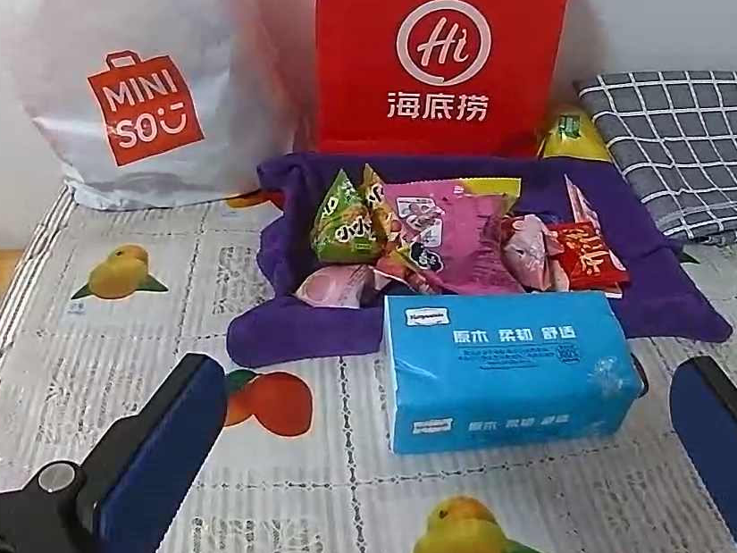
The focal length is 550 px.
(1) Could you estimate how far the red paper bag near [446, 32] is from the camera? A rough figure will do.
Solution: 0.47 meters
(2) what is distance of the white plastic bag near [138, 50] to the camera
A rough figure will do.
Solution: 0.38 meters
(3) Find the distance between the yellow packet near [571, 139] and the purple cloth near [280, 327]. A rough figure will do.
Solution: 0.37 meters
(4) Which is closest to the camera between the folded checked cloth near [709, 148] and the green packet near [347, 224]?
Solution: The green packet
(5) checking depth order, the pink packet near [468, 242] or the yellow packet near [571, 139] nearer the camera?
Solution: The pink packet
(6) Figure out whether the red packet near [589, 255] or the blue tissue pack near [508, 372] is nearer the camera.
Solution: The blue tissue pack
